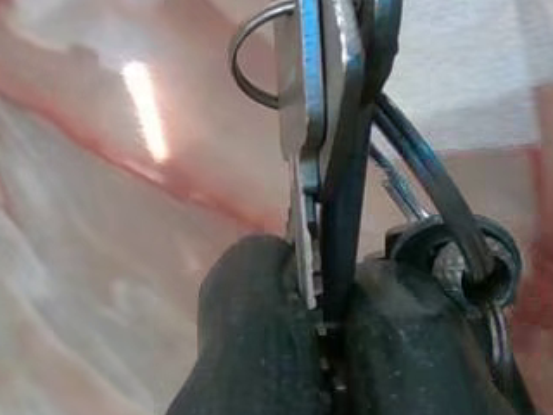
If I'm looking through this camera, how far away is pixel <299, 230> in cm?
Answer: roughly 8.4 centimetres
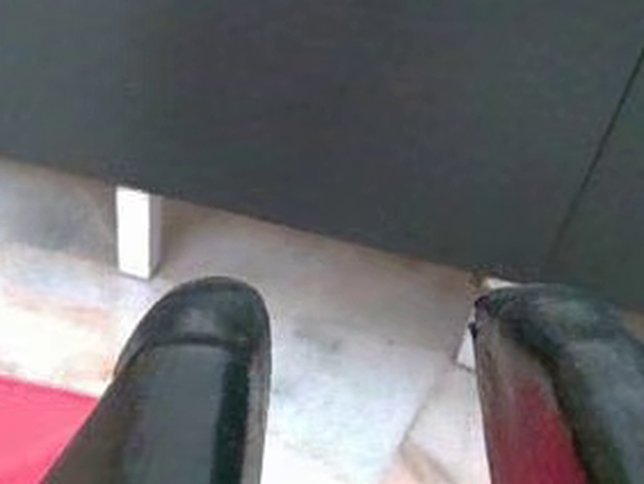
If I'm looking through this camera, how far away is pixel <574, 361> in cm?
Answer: roughly 7.3 centimetres
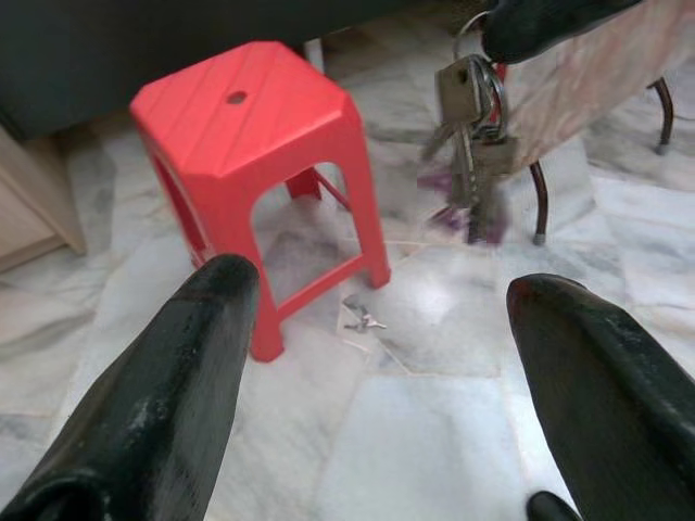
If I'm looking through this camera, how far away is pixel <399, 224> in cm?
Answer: roughly 104.9 centimetres
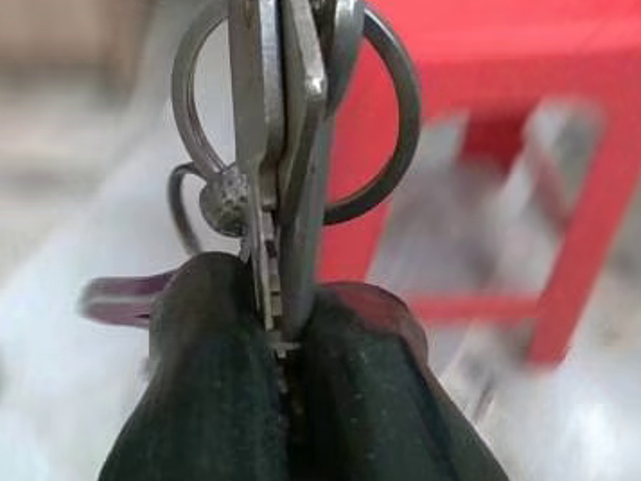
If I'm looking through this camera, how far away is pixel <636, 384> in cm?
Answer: roughly 89.8 centimetres
